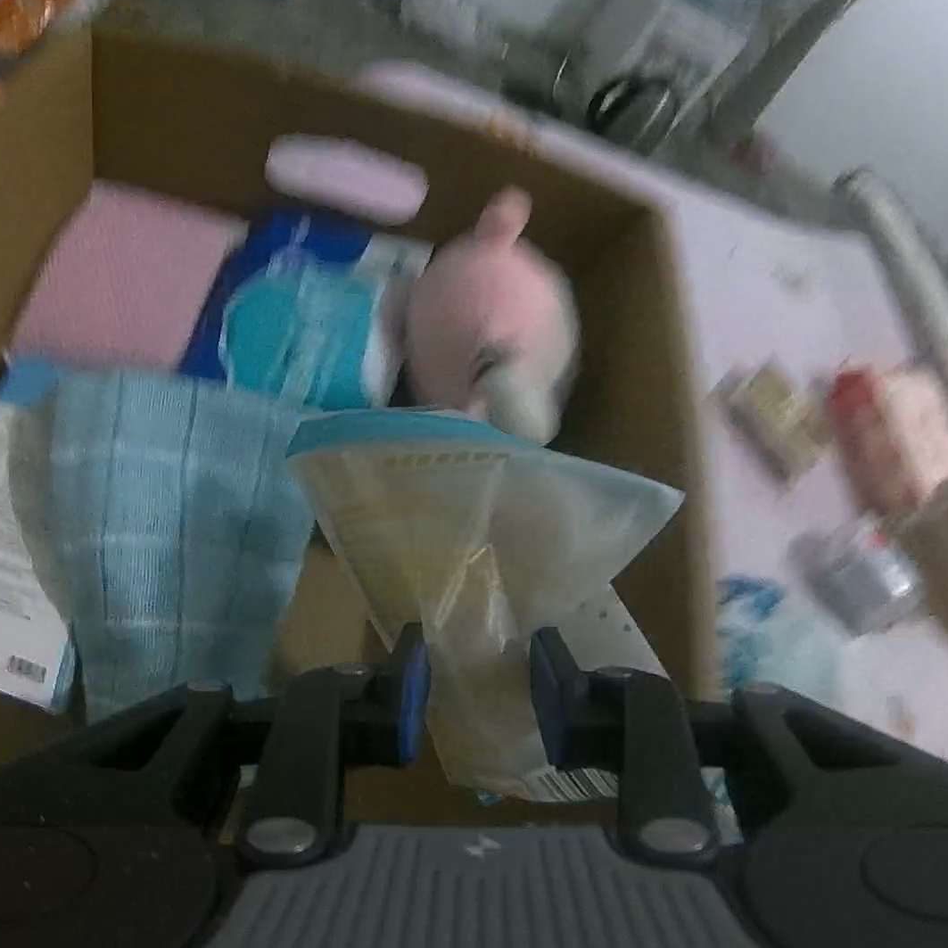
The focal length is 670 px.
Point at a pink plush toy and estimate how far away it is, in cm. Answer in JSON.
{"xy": [490, 330], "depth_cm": 24.2}
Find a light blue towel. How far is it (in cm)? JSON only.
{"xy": [177, 515], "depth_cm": 20.3}
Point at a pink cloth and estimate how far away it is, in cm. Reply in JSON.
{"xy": [127, 274], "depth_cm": 25.4}
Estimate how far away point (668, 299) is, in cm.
26.3
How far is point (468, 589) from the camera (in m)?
0.129
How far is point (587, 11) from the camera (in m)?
1.403
